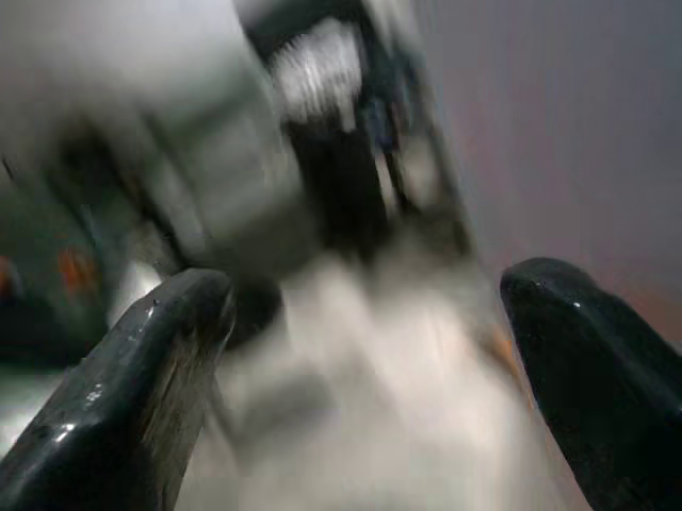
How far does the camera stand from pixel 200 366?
8.3 centimetres

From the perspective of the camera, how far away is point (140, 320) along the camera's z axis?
0.07 m

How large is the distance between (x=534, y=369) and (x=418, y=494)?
0.88 m

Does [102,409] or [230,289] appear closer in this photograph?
[102,409]

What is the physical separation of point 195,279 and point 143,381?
28 mm

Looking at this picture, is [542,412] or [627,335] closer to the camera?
[627,335]

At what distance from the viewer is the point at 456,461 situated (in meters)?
0.85

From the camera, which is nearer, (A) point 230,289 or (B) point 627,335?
(B) point 627,335

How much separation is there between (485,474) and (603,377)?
89.9cm

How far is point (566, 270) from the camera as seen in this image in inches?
3.31

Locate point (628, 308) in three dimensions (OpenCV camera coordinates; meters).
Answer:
(0.049, 0.009, 0.071)

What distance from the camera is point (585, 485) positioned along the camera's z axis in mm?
74

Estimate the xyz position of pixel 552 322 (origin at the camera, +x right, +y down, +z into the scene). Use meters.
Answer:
(0.041, 0.013, 0.080)

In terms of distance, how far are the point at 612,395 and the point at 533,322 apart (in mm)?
23

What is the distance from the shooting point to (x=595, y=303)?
0.238 feet

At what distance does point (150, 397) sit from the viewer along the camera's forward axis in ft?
0.21

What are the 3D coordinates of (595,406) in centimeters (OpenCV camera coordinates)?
(4.3, 2.5, 7.0)

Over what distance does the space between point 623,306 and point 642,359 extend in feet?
0.04

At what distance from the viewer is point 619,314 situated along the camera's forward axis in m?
0.07

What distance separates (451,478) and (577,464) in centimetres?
88.5

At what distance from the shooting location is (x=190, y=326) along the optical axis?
2.98 inches
